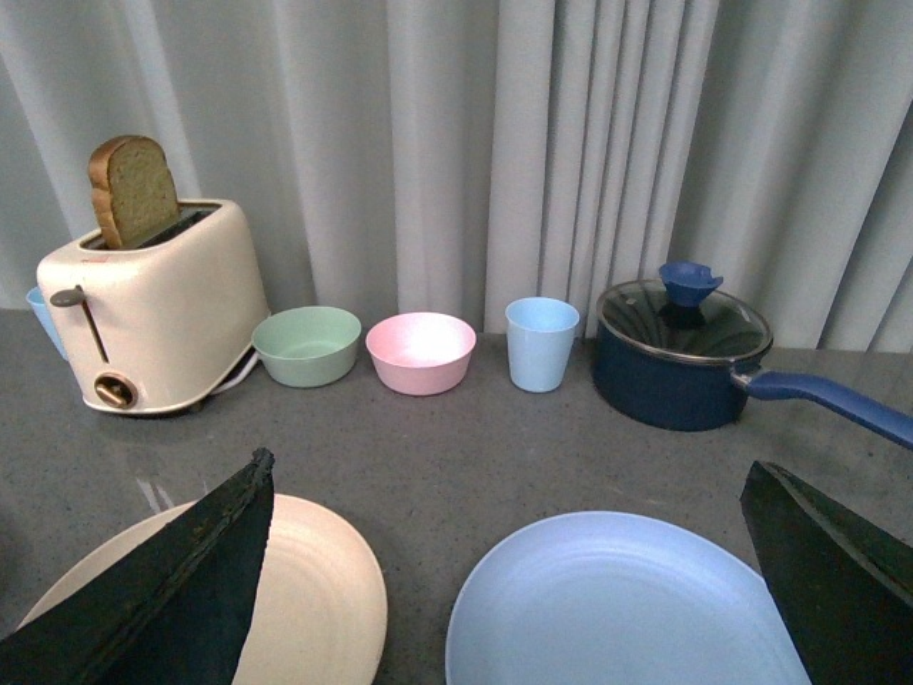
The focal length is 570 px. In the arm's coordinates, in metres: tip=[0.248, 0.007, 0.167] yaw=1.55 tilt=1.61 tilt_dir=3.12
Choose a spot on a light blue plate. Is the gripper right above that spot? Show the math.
Light blue plate: at (626, 607)
Spot straight below the gripper: below the image
Gap right in the image ≈ 0.099 m
Gap up in the image ≈ 0.177 m
Image right, in the arm's axes = (cos(yaw), sin(yaw)) = (cos(1.55), sin(1.55)) = (0.021, 1.000)
Image up, in the arm's axes = (-sin(yaw), cos(yaw)) = (-1.000, 0.021)
Move = gap right · image right + gap up · image up = 0.099 · (0.021, 1.000) + 0.177 · (-1.000, 0.021) = (-0.175, 0.103) m
Target = tip + move = (0.248, 0.007) + (-0.175, 0.103) = (0.073, 0.110) m
Distance to move = √((-0.175)² + 0.103²) = 0.203 m
Lined up (within 0.02 m)? 0.203 ≥ 0.02, so no
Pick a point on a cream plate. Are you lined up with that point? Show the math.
Cream plate: at (321, 592)
Spot straight below the gripper: below the image
Gap right in the image ≈ -0.107 m
Gap up in the image ≈ 0.184 m
Image right, in the arm's axes = (cos(yaw), sin(yaw)) = (cos(1.55), sin(1.55)) = (0.021, 1.000)
Image up, in the arm's axes = (-sin(yaw), cos(yaw)) = (-1.000, 0.021)
Move = gap right · image right + gap up · image up = -0.107 · (0.021, 1.000) + 0.184 · (-1.000, 0.021) = (-0.186, -0.103) m
Target = tip + move = (0.248, 0.007) + (-0.186, -0.103) = (0.062, -0.096) m
Distance to move = √((-0.186)² + (-0.103)²) = 0.213 m
Lined up (within 0.02 m)? 0.213 ≥ 0.02, so no
